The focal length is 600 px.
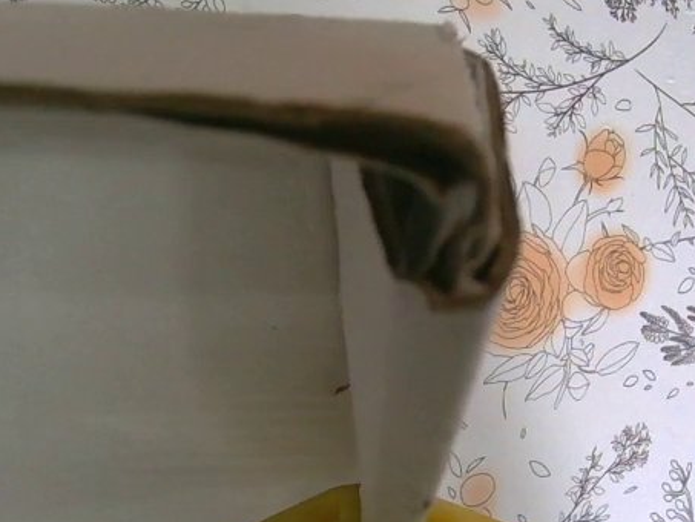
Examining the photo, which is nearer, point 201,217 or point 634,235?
point 201,217

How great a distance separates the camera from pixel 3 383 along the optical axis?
0.379 ft

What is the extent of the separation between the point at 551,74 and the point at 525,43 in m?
0.013

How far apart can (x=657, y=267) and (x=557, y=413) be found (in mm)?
65

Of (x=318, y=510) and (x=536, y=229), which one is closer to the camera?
(x=318, y=510)

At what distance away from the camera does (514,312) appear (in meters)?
0.193

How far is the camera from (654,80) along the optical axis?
21.0 centimetres

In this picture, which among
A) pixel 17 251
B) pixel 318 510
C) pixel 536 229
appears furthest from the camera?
pixel 536 229

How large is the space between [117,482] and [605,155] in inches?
7.01

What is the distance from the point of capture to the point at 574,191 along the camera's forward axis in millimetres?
200

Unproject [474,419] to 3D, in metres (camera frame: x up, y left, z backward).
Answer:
(-0.051, -0.041, -0.188)

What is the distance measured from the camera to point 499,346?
0.191m

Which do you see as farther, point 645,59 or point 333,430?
point 645,59

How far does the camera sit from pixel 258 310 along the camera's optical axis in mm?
123

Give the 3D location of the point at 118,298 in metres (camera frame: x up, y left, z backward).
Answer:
(-0.007, 0.044, -0.117)

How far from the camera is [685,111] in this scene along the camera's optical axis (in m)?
0.215

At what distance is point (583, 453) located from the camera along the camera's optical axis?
0.665 ft

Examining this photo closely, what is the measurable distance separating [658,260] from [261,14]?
0.158m

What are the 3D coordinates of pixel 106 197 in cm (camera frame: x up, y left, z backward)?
(1.2, 4.5, -11.5)

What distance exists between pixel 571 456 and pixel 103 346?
0.521ft

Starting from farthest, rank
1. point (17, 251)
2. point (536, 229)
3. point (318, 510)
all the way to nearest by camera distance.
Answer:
point (536, 229) > point (17, 251) > point (318, 510)

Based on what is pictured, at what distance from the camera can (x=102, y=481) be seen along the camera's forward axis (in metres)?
0.122

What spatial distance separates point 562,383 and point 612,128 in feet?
0.292
